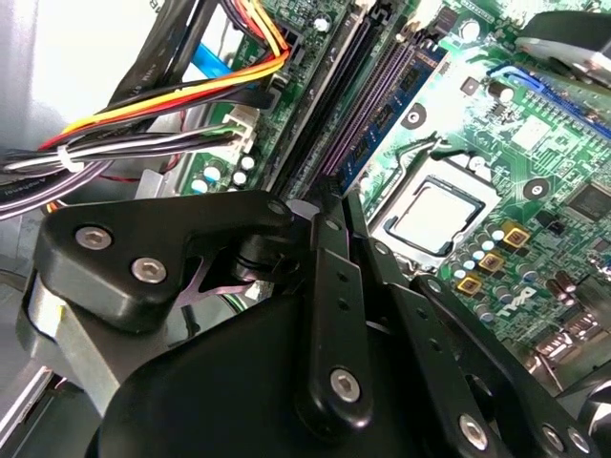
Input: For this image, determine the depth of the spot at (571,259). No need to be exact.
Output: 21cm.
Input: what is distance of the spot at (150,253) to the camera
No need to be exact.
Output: 8cm.
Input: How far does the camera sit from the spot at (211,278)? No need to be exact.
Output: 11cm.
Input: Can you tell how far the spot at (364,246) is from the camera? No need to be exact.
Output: 13cm.
